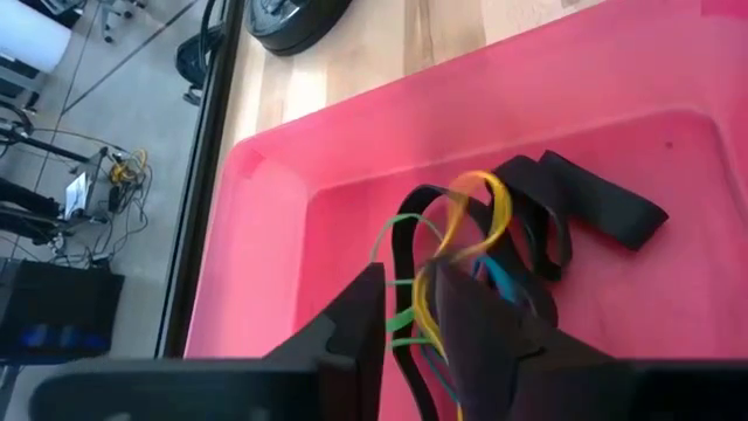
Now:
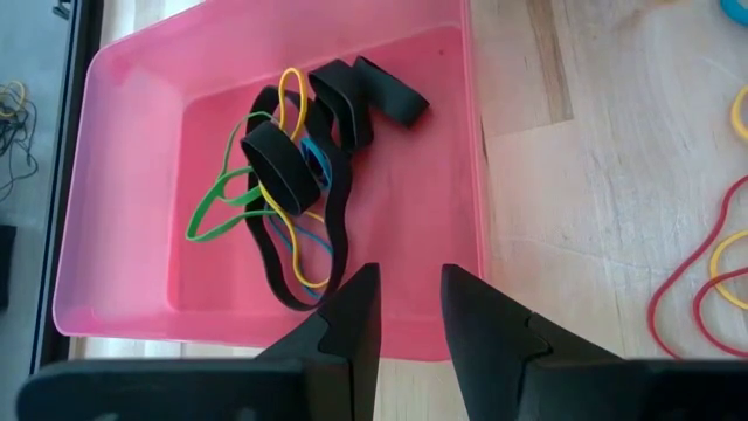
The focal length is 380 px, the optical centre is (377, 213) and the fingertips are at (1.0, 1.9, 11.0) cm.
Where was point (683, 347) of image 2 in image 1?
out of view
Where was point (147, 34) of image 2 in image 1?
[282, 130]
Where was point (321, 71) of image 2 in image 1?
[506, 174]
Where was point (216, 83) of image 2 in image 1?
[348, 174]
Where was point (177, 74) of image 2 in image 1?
[306, 166]
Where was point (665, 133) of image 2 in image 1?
out of view
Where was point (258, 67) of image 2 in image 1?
[399, 158]
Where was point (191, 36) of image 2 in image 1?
[327, 131]
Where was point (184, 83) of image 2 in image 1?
[312, 174]
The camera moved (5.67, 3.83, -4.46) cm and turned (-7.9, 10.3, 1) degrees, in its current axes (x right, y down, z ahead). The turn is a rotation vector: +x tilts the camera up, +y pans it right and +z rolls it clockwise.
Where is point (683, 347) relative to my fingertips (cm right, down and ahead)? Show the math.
In image 1: out of view, so can't triangulate
Depth ≈ 15.2 cm
Right of the camera ≈ 12.4 cm
Down from the camera ≈ 5.4 cm
Offset = (right, down, depth) − fingertips = (12.4, 5.4, 15.2) − (1.0, 1.9, 11.0) = (11.4, 3.5, 4.2) cm
Between the fingers? no
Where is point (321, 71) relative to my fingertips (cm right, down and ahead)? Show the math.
In image 1: (506, 174)
Lens distortion: small
Corrected for the turn = (506, 174) rotated by (7.9, -10.3, -1) degrees = (434, 121)
Parallax in x = 434 − 321 = 113 px
Pixels from centre = 434 − 377 = 57 px
Depth = (focal length × move right − pixels from centre × move ahead) ÷ parallax = (380 × 5.67 − 57 × (-4.46)) ÷ 113 = (2154.6 − (-254.22)) ÷ 113 = 2408.82 ÷ 113 = 21.3 cm
Right of the camera = (x − centre x) × depth ÷ focal length = (321 − 377) × 21.3 ÷ 380 = -3.1 cm
Down from the camera = (y − centre y) × depth ÷ focal length = (71 − 213) × 21.3 ÷ 380 = -8.0 cm
Offset = (right, down, depth) − fingertips = (-3.1, -8.0, 21.3) − (1.0, 1.9, 11.0) = (-4.1, -9.9, 10.3) cm
Between the fingers? no
